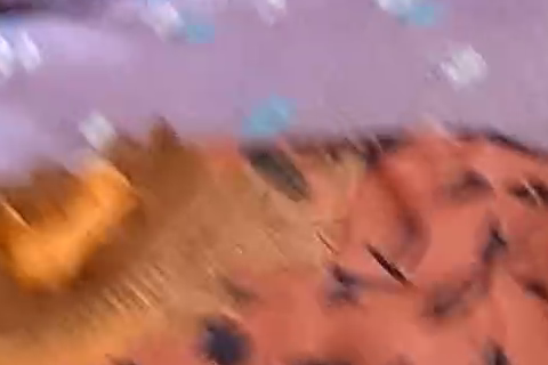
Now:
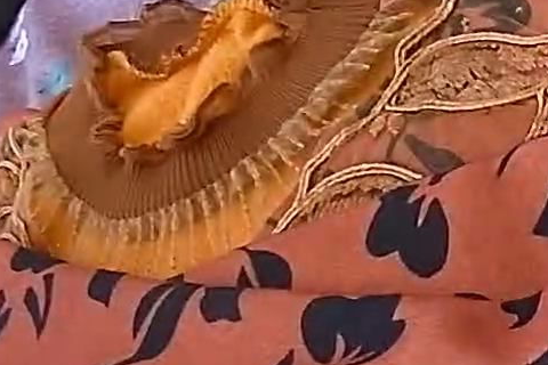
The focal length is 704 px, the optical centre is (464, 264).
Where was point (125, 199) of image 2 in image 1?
[19, 324]
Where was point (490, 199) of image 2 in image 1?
[279, 324]
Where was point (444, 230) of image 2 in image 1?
[250, 346]
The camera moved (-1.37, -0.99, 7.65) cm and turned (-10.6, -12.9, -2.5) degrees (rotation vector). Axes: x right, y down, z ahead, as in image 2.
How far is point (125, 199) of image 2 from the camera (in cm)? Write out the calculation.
Same point in image 1: (19, 324)
Lens distortion: too large to triangulate
Estimated depth ≈ 20.6 cm
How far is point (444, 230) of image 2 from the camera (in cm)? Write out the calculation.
Same point in image 1: (250, 346)
Lens distortion: too large to triangulate
Estimated depth ≈ 14.6 cm
